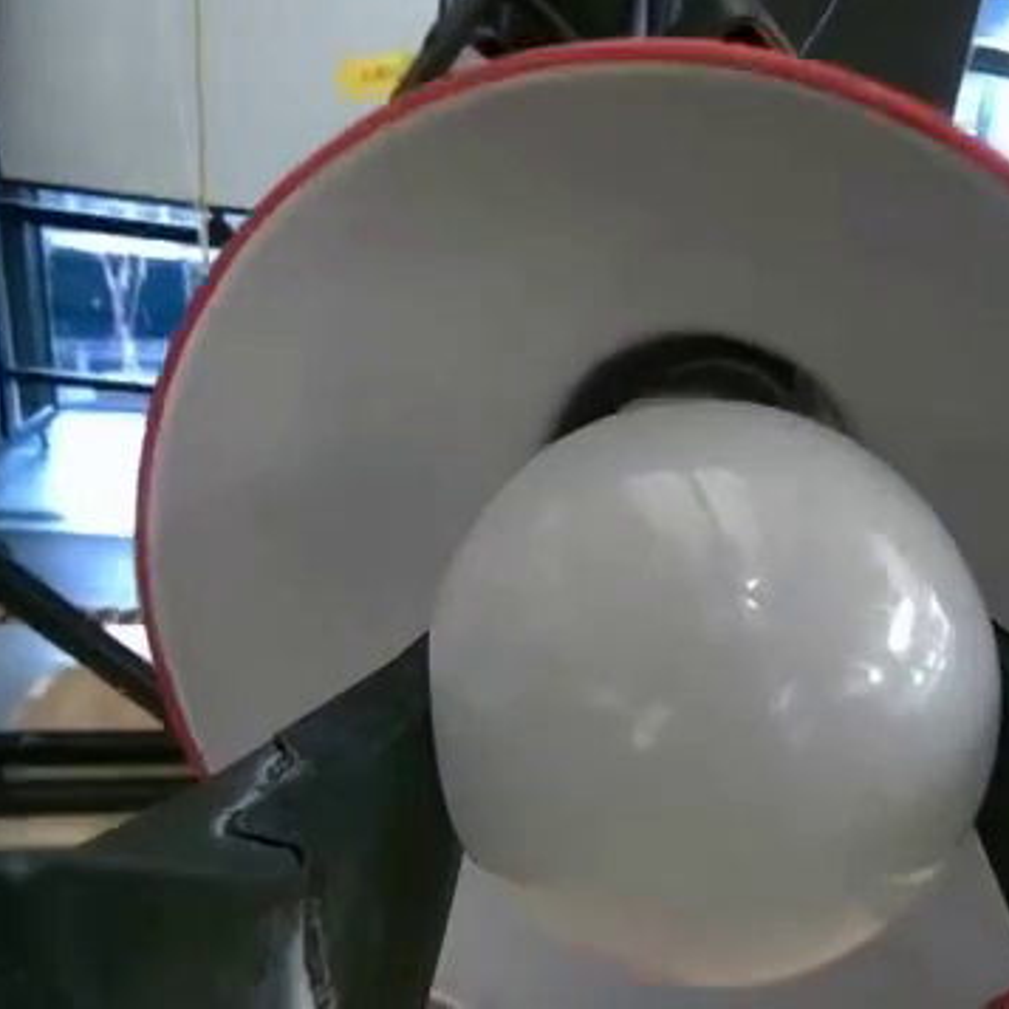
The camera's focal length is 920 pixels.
How wide must the gripper open to fit around the white lightbulb @ (702,685) (millimeters)? 51 millimetres
How far back from the lens is the white lightbulb @ (702,685) (millimeters)? 78 millimetres
